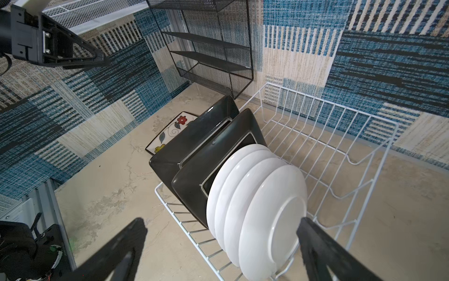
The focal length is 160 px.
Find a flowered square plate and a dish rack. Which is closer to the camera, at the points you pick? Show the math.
Flowered square plate: pixel (178, 124), depth ≈ 63.0 cm
Dish rack: pixel (335, 141), depth ≈ 47.4 cm
Compare the depths: 47.4 < 63.0
Closer to the camera: dish rack
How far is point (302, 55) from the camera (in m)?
0.464
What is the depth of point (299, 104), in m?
0.560
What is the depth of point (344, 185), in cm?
39.6
